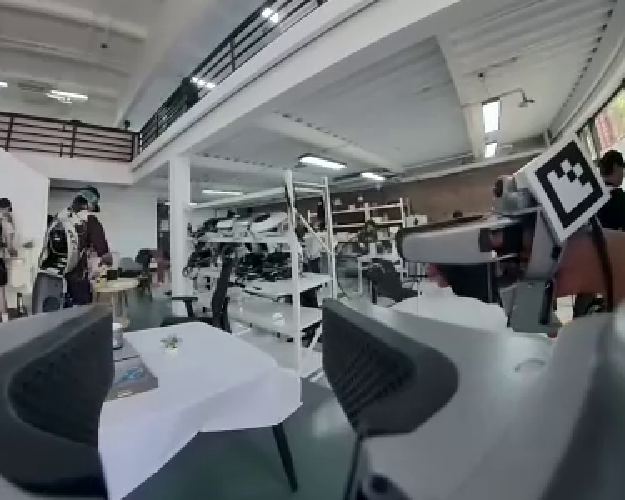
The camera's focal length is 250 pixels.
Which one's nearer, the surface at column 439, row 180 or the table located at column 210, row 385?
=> In the depth comparison of the surface at column 439, row 180 and the table located at column 210, row 385, the closer one is the table located at column 210, row 385.
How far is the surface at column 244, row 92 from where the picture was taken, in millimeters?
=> From the lens, the surface at column 244, row 92 is about 2062 millimeters away.
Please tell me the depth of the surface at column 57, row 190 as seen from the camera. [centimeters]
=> Seen from the camera, the surface at column 57, row 190 lies at a depth of 364.3 centimeters.
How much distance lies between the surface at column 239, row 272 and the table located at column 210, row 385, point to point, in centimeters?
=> Measured point to point, the surface at column 239, row 272 and the table located at column 210, row 385 are 188.2 centimeters apart.
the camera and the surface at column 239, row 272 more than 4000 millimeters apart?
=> No.
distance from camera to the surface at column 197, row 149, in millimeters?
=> The camera sees the surface at column 197, row 149 at a depth of 2916 millimeters.
